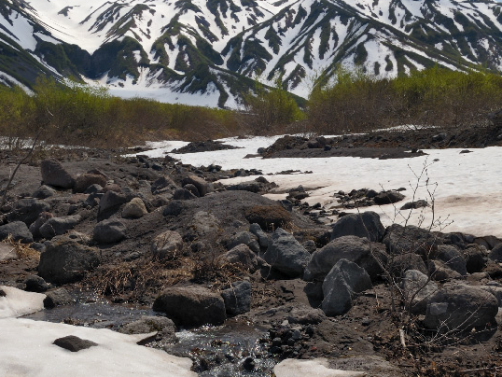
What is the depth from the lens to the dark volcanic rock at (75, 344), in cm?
432.4
